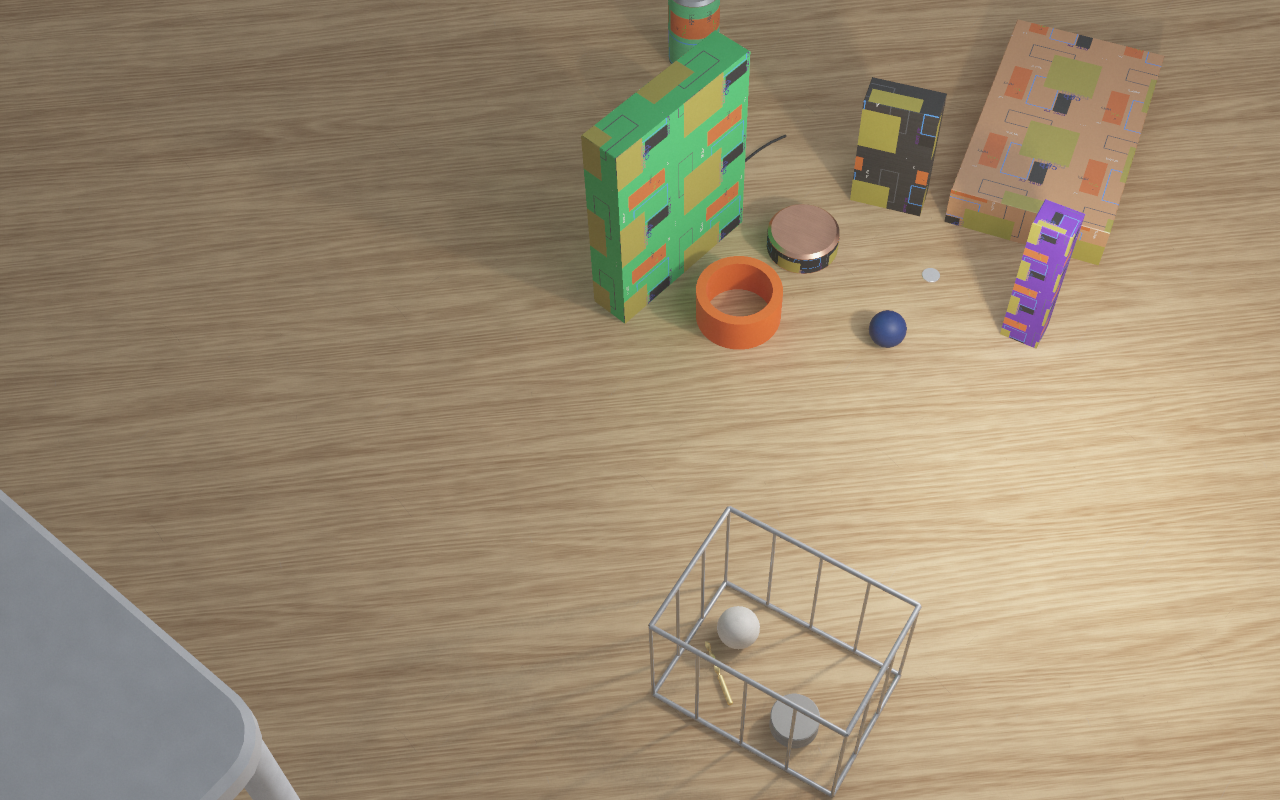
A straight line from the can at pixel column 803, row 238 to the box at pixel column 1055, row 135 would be 0.3 metres long.
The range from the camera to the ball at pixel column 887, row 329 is 1.7 metres.
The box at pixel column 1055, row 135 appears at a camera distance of 1.8 metres.
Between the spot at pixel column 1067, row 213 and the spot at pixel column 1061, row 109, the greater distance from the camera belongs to the spot at pixel column 1061, row 109.
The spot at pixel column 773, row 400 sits 1.7 metres from the camera.
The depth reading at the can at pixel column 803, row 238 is 1.8 metres.
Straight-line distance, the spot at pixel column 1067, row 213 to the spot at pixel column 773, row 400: 0.4 metres.
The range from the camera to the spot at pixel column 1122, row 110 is 1.9 metres.
